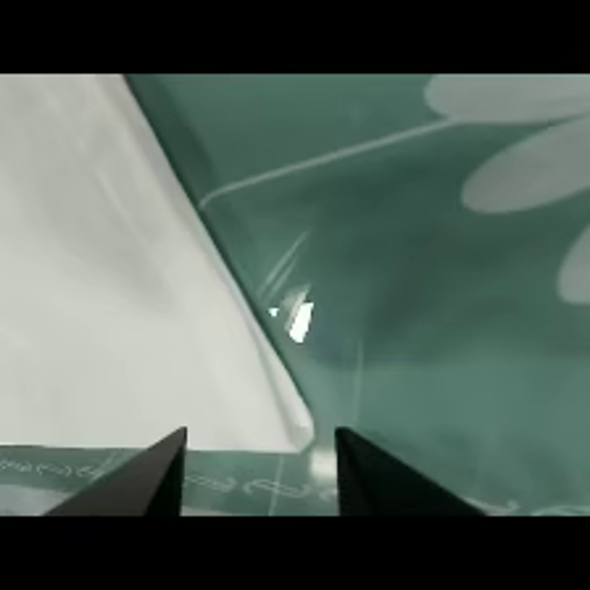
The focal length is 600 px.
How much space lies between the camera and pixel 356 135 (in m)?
0.143

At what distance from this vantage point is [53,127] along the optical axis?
0.183 m

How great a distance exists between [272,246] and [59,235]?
0.278ft

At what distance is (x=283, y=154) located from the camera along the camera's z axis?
0.509 ft

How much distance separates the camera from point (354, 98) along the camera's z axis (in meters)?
0.138

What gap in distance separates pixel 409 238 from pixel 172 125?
0.070m

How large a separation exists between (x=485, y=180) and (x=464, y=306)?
37 millimetres

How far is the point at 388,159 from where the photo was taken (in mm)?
144

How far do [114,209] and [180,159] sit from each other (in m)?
0.035

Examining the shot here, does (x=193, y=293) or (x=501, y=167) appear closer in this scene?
(x=501, y=167)

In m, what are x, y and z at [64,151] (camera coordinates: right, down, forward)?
(-0.059, -0.055, 0.187)

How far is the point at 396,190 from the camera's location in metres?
0.149

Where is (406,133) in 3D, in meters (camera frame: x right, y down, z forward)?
(0.034, -0.044, 0.138)

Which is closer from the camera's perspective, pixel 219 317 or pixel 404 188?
pixel 404 188

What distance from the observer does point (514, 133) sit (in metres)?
0.128

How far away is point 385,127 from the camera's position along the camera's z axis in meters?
0.139

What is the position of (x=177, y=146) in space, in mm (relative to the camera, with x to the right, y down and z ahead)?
(-22, -50, 168)

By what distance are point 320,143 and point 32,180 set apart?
105 mm

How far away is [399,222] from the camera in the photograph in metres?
0.154

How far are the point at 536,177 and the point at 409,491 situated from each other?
7.7cm
